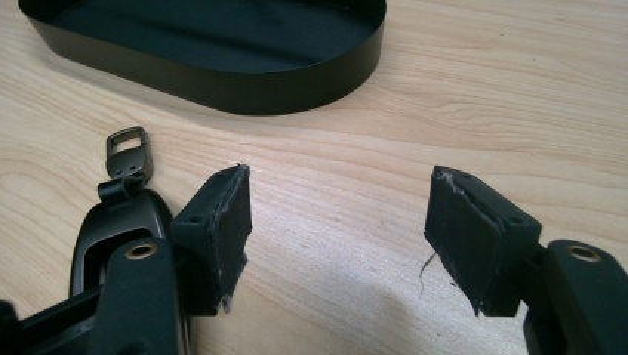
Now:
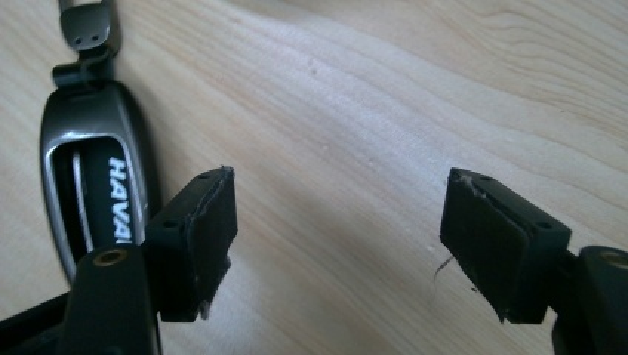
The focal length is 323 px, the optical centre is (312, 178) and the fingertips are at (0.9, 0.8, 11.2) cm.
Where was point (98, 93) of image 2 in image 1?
[133, 200]
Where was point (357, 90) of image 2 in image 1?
[354, 171]
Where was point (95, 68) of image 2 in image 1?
[131, 186]
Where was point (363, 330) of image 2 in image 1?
out of view
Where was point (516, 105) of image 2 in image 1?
[491, 157]
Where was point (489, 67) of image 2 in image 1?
[455, 136]
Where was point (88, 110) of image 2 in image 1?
[122, 213]
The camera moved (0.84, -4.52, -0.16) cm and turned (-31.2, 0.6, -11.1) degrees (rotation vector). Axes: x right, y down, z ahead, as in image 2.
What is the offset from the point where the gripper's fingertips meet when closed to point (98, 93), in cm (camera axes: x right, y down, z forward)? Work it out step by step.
In image 1: (133, 200)
Lens distortion: small
Without the rotation = (133, 200) rotated by (31.2, -0.6, 11.1) degrees = (118, -33)
Shift in y = -33 − 93 = -126 px
Pixels from centre = -33 − 178 = -211 px
Depth = (focal length × move down − pixels from centre × move ahead) / shift = (323 × (-4.52) − (-211) × (-0.16)) / (-126) = (-1459.96 − 33.76) / (-126) = -1493.72 / (-126) = 11.9 cm
Right of the camera = (x − centre x) × depth / focal length = (98 − 312) × 11.9 / 323 = -7.9 cm
Down from the camera = (y − centre y) × depth / focal length = (93 − 178) × 11.9 / 323 = -3.1 cm
Offset = (right, down, depth) − fingertips = (-7.9, -3.1, 11.9) − (0.9, 0.8, 11.2) = (-8.8, -3.9, 0.7) cm
Between the fingers? no
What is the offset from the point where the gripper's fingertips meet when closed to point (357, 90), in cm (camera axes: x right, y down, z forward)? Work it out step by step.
In image 1: (354, 171)
Lens distortion: small
Without the rotation = (354, 171) rotated by (31.2, -0.6, 11.1) degrees = (378, -15)
Shift in y = -15 − 90 = -105 px
Pixels from centre = -15 − 178 = -193 px
Depth = (focal length × move down − pixels from centre × move ahead) / shift = (323 × (-4.52) − (-193) × (-0.16)) / (-105) = (-1459.96 − 30.88) / (-105) = -1490.84 / (-105) = 14.2 cm
Right of the camera = (x − centre x) × depth / focal length = (357 − 312) × 14.2 / 323 = 2.0 cm
Down from the camera = (y − centre y) × depth / focal length = (90 − 178) × 14.2 / 323 = -3.9 cm
Offset = (right, down, depth) − fingertips = (2.0, -3.9, 14.2) − (0.9, 0.8, 11.2) = (1.1, -4.7, 3.0) cm
Between the fingers? no
